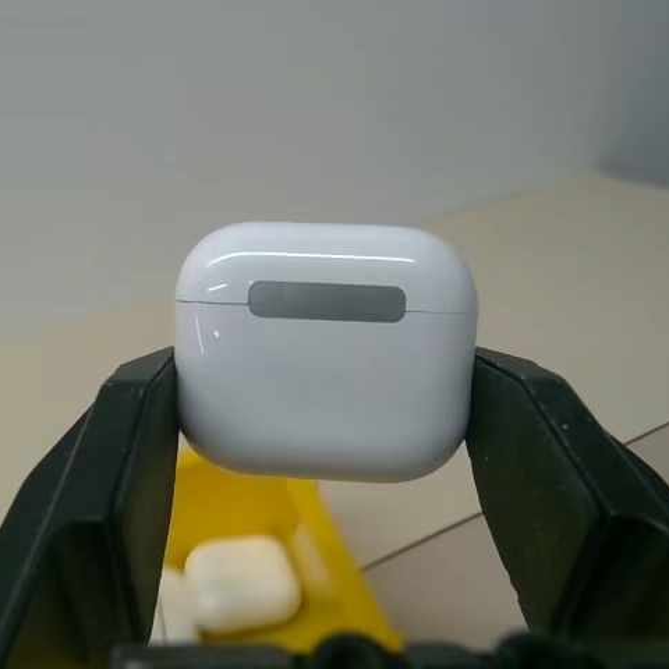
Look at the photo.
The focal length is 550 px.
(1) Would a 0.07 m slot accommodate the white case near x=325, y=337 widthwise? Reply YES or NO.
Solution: YES.
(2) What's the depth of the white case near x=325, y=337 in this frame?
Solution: 8.7 cm or so.
